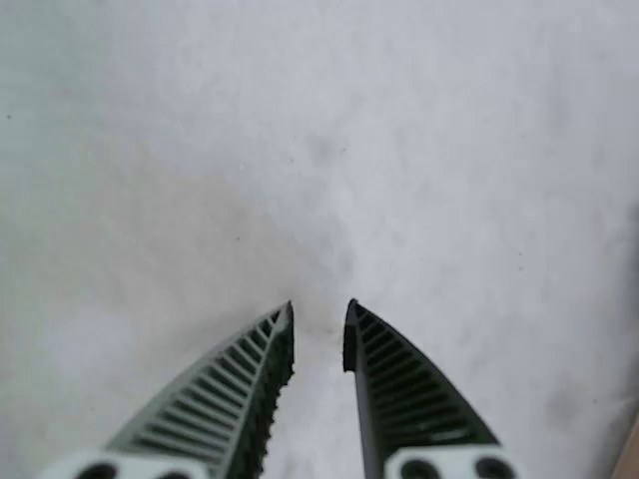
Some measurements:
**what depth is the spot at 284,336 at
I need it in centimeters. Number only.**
11

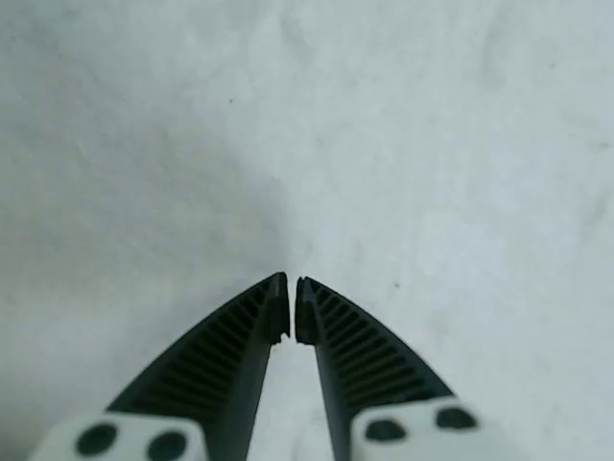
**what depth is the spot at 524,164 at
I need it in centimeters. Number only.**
13

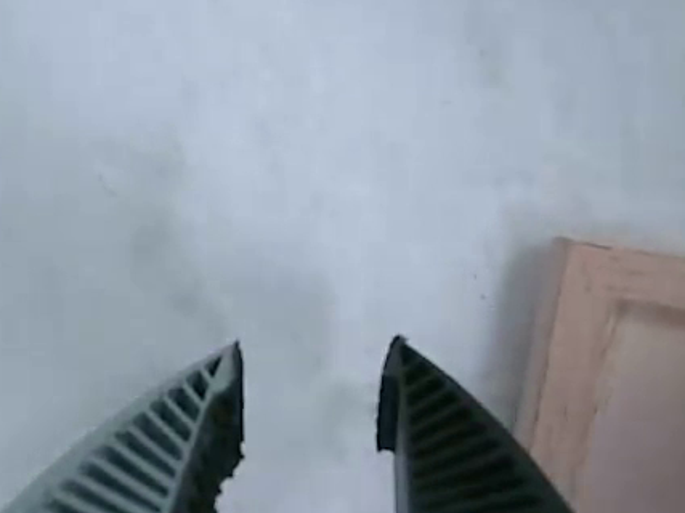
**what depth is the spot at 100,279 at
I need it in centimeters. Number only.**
14

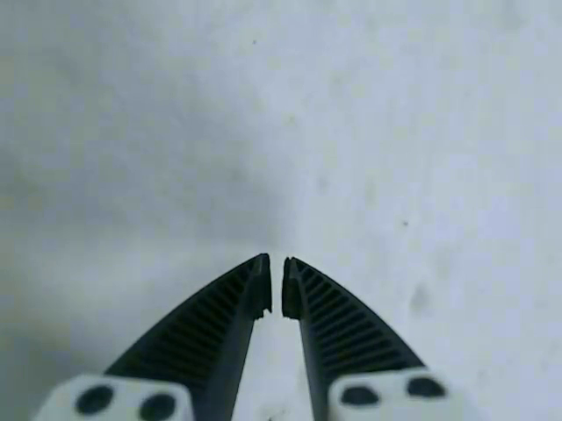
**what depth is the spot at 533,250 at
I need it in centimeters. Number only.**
14

